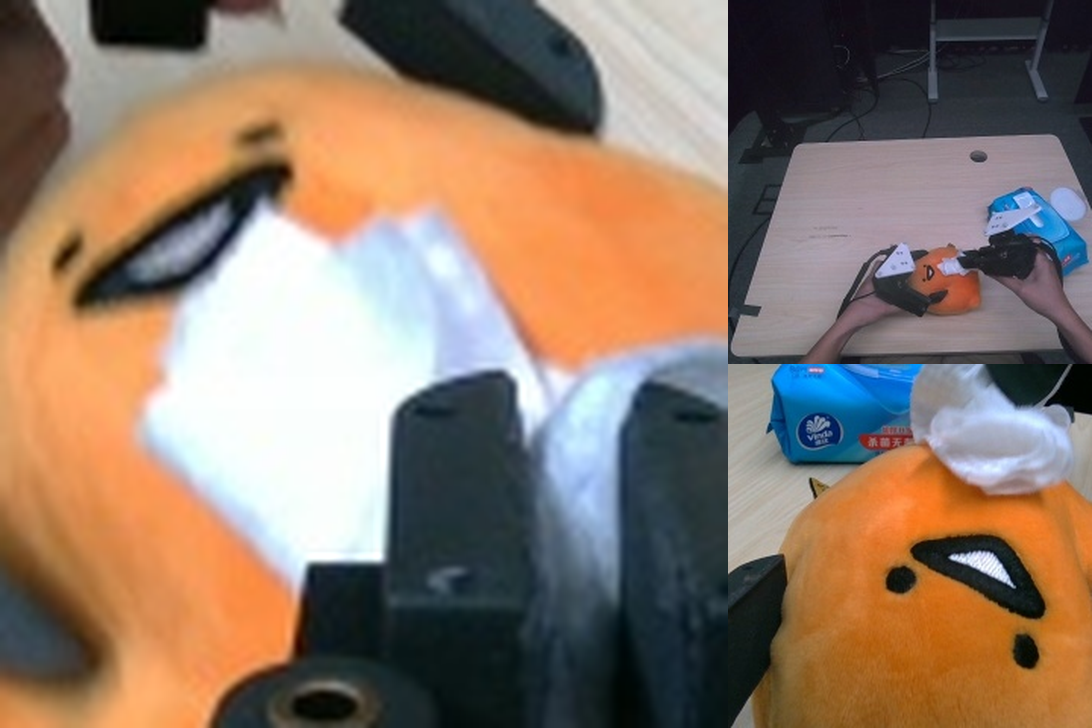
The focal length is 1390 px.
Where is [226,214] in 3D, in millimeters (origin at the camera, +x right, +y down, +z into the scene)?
(-15, -16, 150)

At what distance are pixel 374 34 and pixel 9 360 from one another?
0.226 feet

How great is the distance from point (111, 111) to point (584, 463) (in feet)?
0.754

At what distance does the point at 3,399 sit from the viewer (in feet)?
0.508

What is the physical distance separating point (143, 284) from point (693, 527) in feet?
0.283

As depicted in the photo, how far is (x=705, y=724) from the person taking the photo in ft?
0.237

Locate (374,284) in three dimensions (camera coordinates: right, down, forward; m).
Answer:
(0.001, -0.007, 0.130)

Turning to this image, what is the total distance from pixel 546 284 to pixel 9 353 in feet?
0.208

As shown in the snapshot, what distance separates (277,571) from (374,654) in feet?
0.119

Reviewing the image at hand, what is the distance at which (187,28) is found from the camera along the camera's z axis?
0.647 feet

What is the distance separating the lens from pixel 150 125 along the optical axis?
0.551 feet

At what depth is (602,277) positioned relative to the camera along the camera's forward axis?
0.424 ft

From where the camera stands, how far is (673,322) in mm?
125

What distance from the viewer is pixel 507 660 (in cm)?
7.2

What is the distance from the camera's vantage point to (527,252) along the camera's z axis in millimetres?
133

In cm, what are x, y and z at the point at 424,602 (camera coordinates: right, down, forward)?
(0.3, 1.3, 7.2)

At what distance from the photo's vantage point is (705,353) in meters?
0.109

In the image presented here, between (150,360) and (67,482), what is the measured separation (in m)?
0.016
